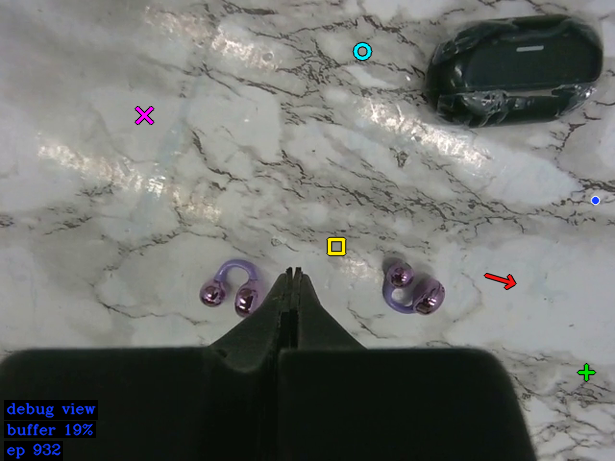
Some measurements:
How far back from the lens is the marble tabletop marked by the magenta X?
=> It's about 16 cm away.
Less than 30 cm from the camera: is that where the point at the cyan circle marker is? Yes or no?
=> yes
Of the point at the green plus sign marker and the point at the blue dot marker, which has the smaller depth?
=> Going with the point at the blue dot marker.
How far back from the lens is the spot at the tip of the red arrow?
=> Roughly 19 cm.
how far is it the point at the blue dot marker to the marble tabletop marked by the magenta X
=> It's about 21 cm.
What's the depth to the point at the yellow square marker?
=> Roughly 18 cm from the viewpoint.
